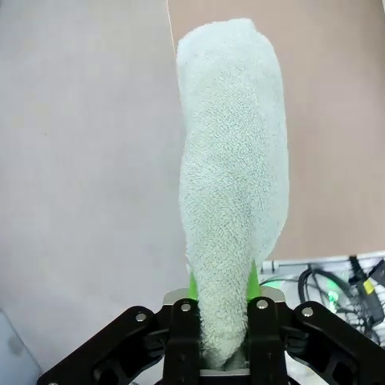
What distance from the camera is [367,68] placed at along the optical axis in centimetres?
37.8

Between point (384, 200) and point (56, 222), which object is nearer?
point (384, 200)

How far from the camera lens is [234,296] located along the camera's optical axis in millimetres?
123

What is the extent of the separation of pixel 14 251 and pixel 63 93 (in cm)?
144.8

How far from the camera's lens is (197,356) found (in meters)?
0.094

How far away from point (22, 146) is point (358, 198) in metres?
1.964

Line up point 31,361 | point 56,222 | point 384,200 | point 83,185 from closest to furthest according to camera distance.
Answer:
point 384,200 → point 83,185 → point 56,222 → point 31,361

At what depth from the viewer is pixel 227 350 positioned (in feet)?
0.367

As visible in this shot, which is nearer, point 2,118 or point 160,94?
point 160,94

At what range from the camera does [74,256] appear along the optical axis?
1.871 m

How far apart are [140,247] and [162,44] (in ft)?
3.679

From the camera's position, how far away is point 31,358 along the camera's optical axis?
2813 mm

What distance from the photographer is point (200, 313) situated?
4.71 inches

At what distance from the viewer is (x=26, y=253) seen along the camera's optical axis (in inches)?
81.06

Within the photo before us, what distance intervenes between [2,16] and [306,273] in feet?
8.026

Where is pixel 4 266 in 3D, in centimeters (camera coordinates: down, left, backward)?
(67.4, 177.7, -226.7)

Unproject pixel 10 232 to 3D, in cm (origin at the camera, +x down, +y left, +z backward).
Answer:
(32.5, 150.1, -205.2)
